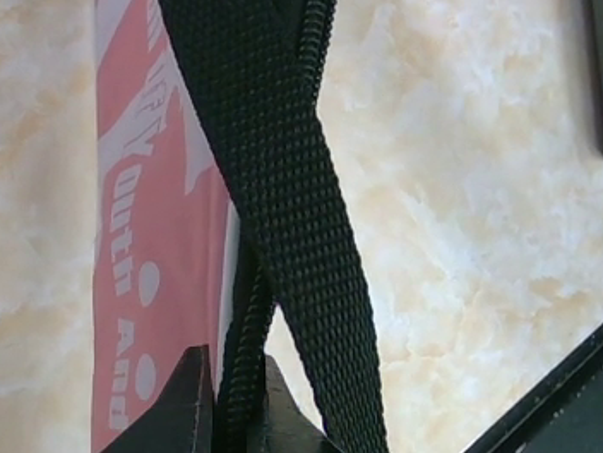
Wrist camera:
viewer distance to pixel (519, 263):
42.4 cm.
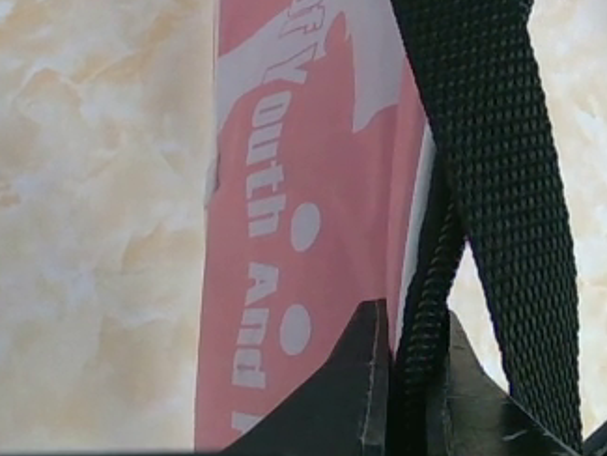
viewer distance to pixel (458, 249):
11.2 cm.
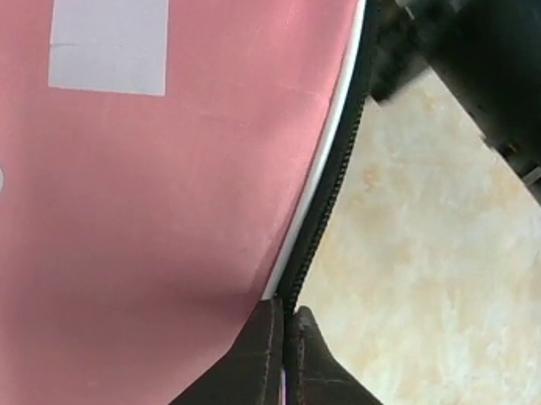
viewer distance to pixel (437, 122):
34.7 cm.
